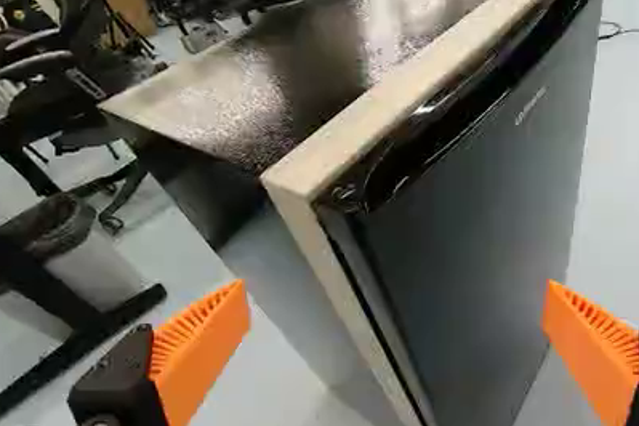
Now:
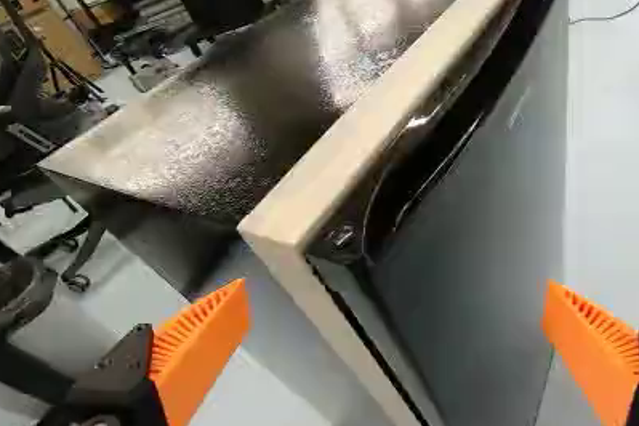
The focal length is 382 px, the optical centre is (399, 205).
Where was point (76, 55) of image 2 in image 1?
[133, 10]
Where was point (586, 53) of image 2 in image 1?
[632, 65]
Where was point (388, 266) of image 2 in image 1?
[381, 227]
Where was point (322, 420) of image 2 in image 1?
[318, 379]
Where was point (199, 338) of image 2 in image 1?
on the gripper
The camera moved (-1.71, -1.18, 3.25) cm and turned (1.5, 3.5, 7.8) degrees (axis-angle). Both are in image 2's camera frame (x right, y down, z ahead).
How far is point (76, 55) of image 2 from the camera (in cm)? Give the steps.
Same point in image 1: (133, 10)
Lens distortion: too large to triangulate
Estimated depth ≈ 376.0 cm
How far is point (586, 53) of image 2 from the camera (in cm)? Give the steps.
Same point in image 1: (632, 65)
Lens distortion: small
Corrected for the turn = (632, 65) rotated by (-1.5, -3.5, -7.8) degrees = (580, 53)
Parallax in x = 580 − 586 = -6 px, too small to triangulate
Estimated depth ≈ 180.1 cm
